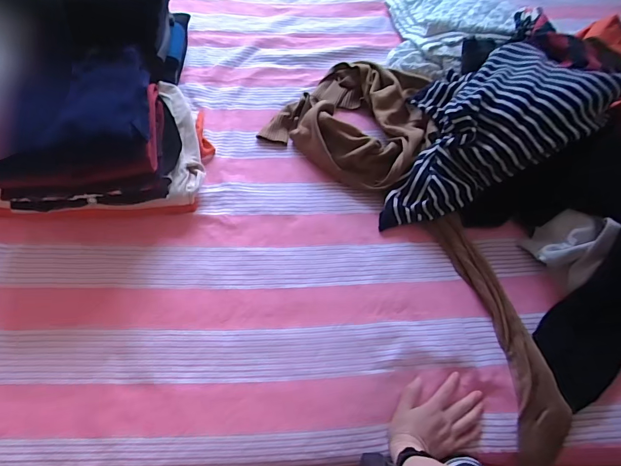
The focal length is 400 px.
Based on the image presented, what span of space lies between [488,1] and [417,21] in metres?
0.194

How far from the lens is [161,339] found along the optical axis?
658 millimetres

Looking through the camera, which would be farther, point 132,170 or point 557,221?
point 557,221

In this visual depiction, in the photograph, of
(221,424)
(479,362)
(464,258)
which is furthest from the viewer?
(464,258)

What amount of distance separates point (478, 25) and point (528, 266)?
641 millimetres

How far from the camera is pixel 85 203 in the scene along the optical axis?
0.710 metres

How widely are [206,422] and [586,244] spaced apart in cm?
72.5

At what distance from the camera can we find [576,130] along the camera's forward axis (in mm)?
747

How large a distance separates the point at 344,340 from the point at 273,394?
14.8cm

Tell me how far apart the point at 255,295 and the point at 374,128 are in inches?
19.41

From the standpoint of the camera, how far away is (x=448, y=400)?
65.3cm

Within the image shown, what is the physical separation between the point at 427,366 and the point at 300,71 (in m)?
0.752

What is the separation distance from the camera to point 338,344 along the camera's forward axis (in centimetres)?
68.3

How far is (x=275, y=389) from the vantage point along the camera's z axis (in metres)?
0.647

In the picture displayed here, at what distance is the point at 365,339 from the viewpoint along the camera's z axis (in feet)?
2.267

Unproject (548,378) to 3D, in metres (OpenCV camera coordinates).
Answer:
(0.371, 0.228, 0.650)

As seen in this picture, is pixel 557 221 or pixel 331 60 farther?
pixel 331 60

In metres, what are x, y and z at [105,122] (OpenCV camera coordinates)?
(-0.320, -0.172, 0.608)

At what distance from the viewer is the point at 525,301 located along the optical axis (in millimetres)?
804

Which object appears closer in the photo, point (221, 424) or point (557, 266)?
point (221, 424)

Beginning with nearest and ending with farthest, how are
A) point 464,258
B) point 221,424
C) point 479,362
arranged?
1. point 221,424
2. point 479,362
3. point 464,258

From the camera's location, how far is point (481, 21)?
3.449ft

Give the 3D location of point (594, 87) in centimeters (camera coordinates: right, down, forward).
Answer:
(49.7, -25.5, 73.4)
